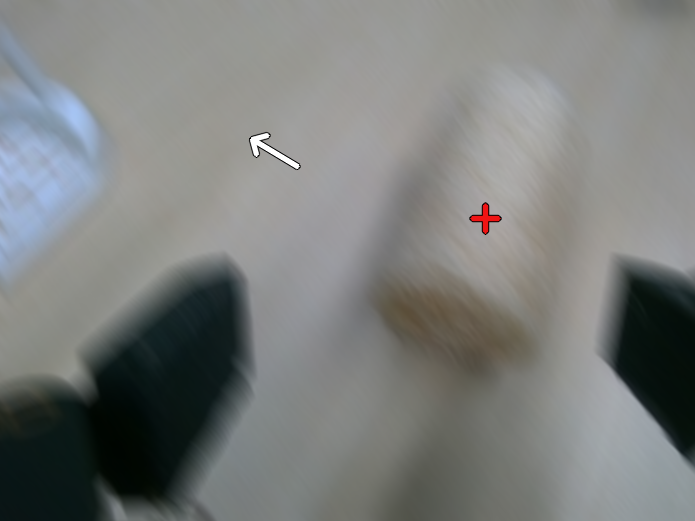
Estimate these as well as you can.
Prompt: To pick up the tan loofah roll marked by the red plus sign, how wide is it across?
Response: 4.2 cm

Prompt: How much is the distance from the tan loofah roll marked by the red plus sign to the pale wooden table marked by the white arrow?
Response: 12.2 cm

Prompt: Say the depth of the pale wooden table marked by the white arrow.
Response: 20.3 cm

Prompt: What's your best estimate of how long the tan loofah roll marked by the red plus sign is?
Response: 9.0 cm

